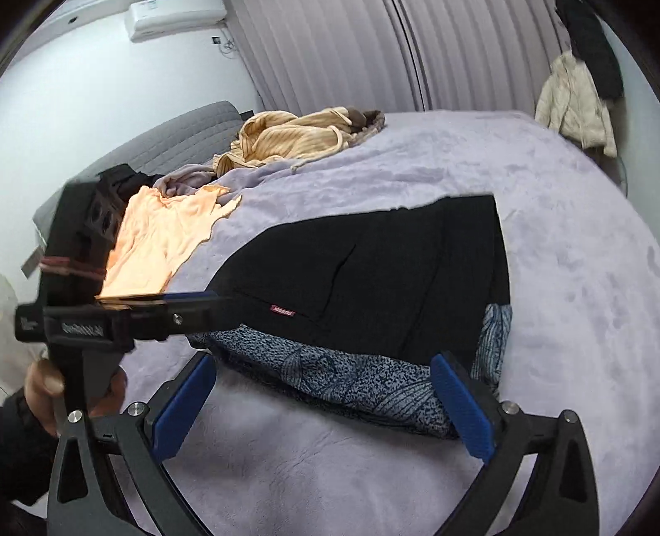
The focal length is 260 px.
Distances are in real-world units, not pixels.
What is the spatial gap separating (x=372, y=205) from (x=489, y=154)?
37.8 cm

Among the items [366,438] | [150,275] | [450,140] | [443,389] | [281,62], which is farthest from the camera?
[281,62]

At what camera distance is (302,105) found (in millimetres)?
1764

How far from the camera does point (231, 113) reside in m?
1.60

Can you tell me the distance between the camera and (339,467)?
131mm

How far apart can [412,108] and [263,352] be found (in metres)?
1.84

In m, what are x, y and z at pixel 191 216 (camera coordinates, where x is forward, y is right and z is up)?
(0.657, -0.402, 0.154)

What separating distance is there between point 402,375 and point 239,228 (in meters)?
0.46

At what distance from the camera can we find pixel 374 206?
1.328 ft

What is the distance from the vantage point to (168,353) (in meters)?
0.26

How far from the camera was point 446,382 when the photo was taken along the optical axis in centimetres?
9.1

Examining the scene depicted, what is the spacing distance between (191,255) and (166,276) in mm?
74

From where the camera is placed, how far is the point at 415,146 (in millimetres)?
634

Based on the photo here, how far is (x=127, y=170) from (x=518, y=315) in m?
1.38

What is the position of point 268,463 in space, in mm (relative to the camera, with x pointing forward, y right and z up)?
(141, -44, -141)

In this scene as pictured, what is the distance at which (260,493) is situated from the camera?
0.12 m

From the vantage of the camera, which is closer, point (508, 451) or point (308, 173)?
point (508, 451)

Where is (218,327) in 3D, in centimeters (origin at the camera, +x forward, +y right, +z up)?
(11.8, -5.7, -3.0)

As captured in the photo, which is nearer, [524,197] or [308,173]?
[524,197]

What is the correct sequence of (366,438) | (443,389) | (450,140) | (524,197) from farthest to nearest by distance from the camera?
(450,140) → (524,197) → (366,438) → (443,389)

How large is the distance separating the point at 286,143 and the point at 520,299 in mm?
914

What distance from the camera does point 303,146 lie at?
2.772 feet

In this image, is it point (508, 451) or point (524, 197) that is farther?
point (524, 197)
